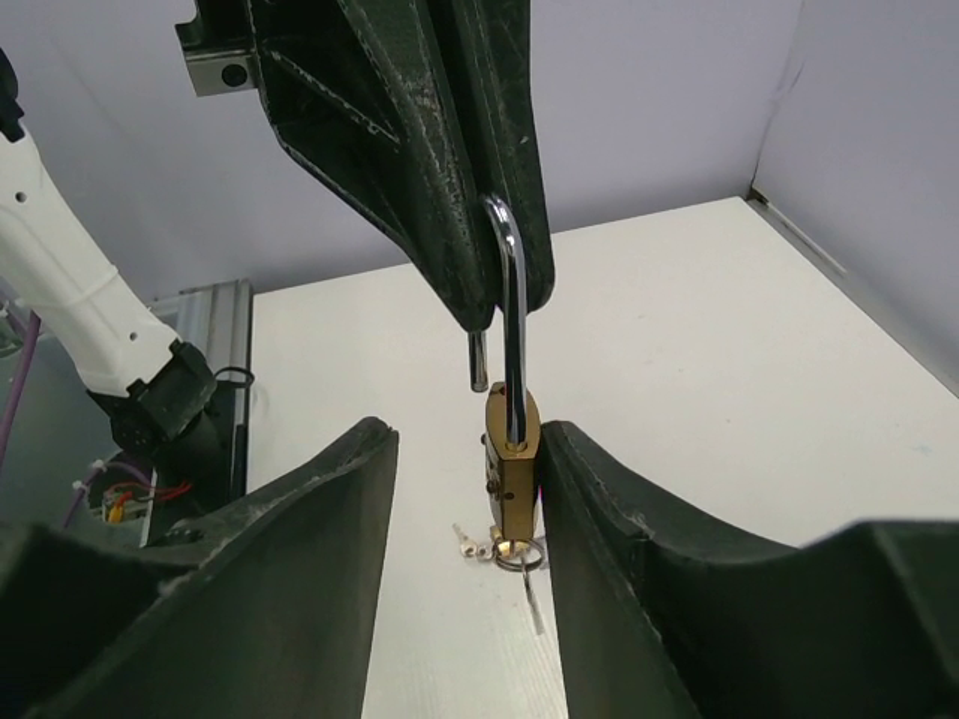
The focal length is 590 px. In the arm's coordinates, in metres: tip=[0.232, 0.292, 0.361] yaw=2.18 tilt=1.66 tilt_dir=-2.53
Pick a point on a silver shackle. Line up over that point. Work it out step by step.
Silver shackle: pixel (498, 210)
Where the gripper would land: (465, 428)
Offset right in the picture ≈ 0.011 m
Offset up in the picture ≈ 0.005 m
Picture right, in the arm's axes = (cos(yaw), sin(yaw)) = (cos(2.18), sin(2.18)) = (-0.572, 0.820)
Picture up, in the arm's axes = (-sin(yaw), cos(yaw)) = (-0.820, -0.572)
Move = offset right × picture right + offset up × picture up = 0.011 × (-0.572, 0.820) + 0.005 × (-0.820, -0.572) = (-0.010, 0.006) m
New position = tip + move = (0.232, 0.292) + (-0.010, 0.006) = (0.222, 0.298) m
Length of the move = √((-0.010)² + 0.006²) = 0.012 m
Already lined up (within 0.02 m)? 0.012 < 0.02, so yes
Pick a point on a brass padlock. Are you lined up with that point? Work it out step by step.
Brass padlock: pixel (511, 438)
Where the gripper would land: (465, 428)
Offset right in the picture ≈ 0.011 m
Offset up in the picture ≈ -0.014 m
Picture right, in the arm's axes = (cos(yaw), sin(yaw)) = (cos(2.18), sin(2.18)) = (-0.572, 0.820)
Picture up, in the arm's axes = (-sin(yaw), cos(yaw)) = (-0.820, -0.572)
Move = offset right × picture right + offset up × picture up = 0.011 × (-0.572, 0.820) + (-0.014) × (-0.820, -0.572) = (0.005, 0.017) m
New position = tip + move = (0.232, 0.292) + (0.005, 0.017) = (0.237, 0.309) m
Length of the move = √(0.005² + 0.017²) = 0.018 m
Lined up (within 0.02 m)? 0.018 < 0.02, so yes
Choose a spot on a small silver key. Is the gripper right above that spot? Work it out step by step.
Small silver key: pixel (468, 547)
Where the gripper would land: (465, 428)
Offset right in the picture ≈ -0.028 m
Offset up in the picture ≈ 0.147 m (measured in the arm's xy plane; from this camera angle, the point appears below the landing spot)
Picture right, in the arm's axes = (cos(yaw), sin(yaw)) = (cos(2.18), sin(2.18)) = (-0.572, 0.820)
Picture up, in the arm's axes = (-sin(yaw), cos(yaw)) = (-0.820, -0.572)
Move = offset right × picture right + offset up × picture up = -0.028 × (-0.572, 0.820) + 0.147 × (-0.820, -0.572) = (-0.105, -0.107) m
New position = tip + move = (0.232, 0.292) + (-0.105, -0.107) = (0.127, 0.185) m
Length of the move = √((-0.105)² + (-0.107)²) = 0.150 m
Lined up (within 0.02 m)? 0.150 ≥ 0.02, so no
